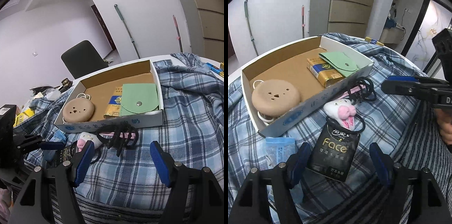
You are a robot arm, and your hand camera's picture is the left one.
the big blue checked cloth near (199,110) depth estimate	0.140m
estimated 3D distance, the big blue checked cloth near (199,110) to the spot at (132,46)	1.304m
front-most of the flat cardboard box near (158,82), the spot at (132,46)	the flat cardboard box near (158,82)
the spot at (108,90) range from camera	0.299m
estimated depth of the spot at (129,77)	0.299m
